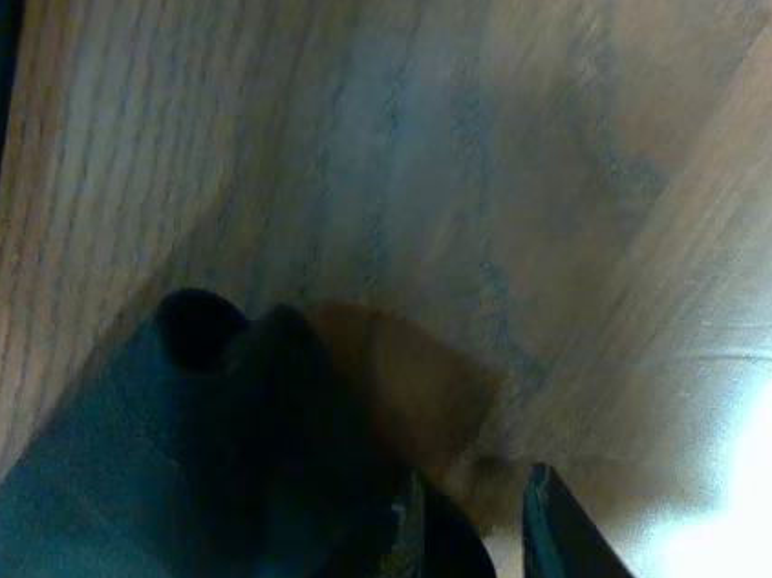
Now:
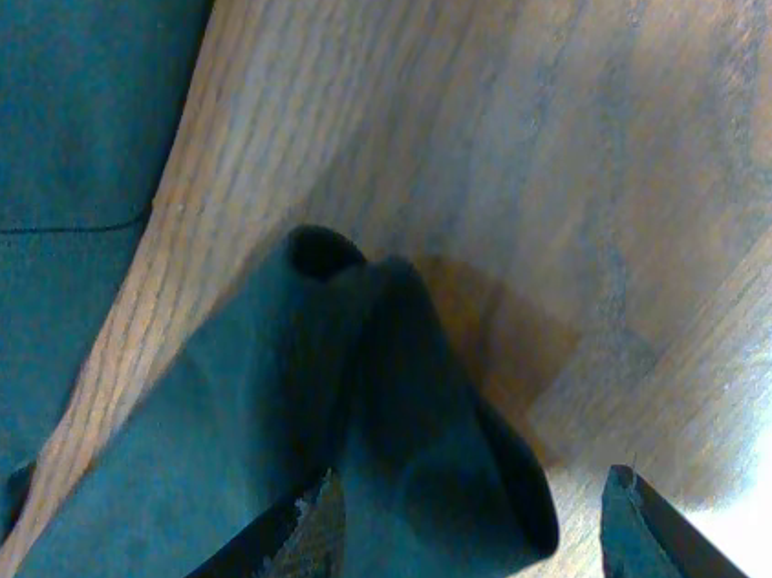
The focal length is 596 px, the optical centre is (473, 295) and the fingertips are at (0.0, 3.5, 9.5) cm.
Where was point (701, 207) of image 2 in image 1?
[572, 209]
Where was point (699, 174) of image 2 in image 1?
[567, 175]
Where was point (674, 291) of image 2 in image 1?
[554, 300]
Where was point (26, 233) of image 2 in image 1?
out of view
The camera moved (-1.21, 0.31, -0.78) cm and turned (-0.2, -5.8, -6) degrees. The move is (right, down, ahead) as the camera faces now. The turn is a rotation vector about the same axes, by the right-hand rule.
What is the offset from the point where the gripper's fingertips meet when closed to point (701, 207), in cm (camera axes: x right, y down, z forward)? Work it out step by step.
Match in image 1: (572, 209)
Lens distortion: small
Without the rotation = (572, 209) rotated by (0.2, 5.8, 6) degrees = (644, 219)
Disparity in x = 644 - 701 = -57 px
Pixels from centre = 644 - 473 = 171 px
Depth = (focal length * move right - pixels from centre * move ahead) / disparity = (596 * (-1.21) - 171 * (-0.78)) / (-57) = (-721.16 - (-133.38)) / (-57) = -587.78 / (-57) = 10.3 cm
Right of the camera = (x - centre x) * depth / focal length = (701 - 473) * 10.3 / 596 = 3.9 cm
Down from the camera = (y - centre y) * depth / focal length = (207 - 295) * 10.3 / 596 = -1.5 cm
Offset = (right, down, depth) - fingertips = (3.9, -1.5, 10.3) - (0.0, 3.5, 9.5) = (3.9, -5.0, 0.8) cm
Between the fingers? no
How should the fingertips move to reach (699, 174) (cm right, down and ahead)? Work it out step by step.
Match in image 1: (567, 175)
Lens distortion: small
Without the rotation = (567, 175) rotated by (0.2, 5.8, 6) degrees = (643, 184)
Disparity in x = 643 - 699 = -56 px
Pixels from centre = 643 - 473 = 170 px
Depth = (focal length * move right - pixels from centre * move ahead) / disparity = (596 * (-1.21) - 170 * (-0.78)) / (-56) = (-721.16 - (-132.6)) / (-56) = -588.56 / (-56) = 10.5 cm
Right of the camera = (x - centre x) * depth / focal length = (699 - 473) * 10.5 / 596 = 4.0 cm
Down from the camera = (y - centre y) * depth / focal length = (174 - 295) * 10.5 / 596 = -2.1 cm
Offset = (right, down, depth) - fingertips = (4.0, -2.1, 10.5) - (0.0, 3.5, 9.5) = (4.0, -5.6, 1.0) cm
Between the fingers? no
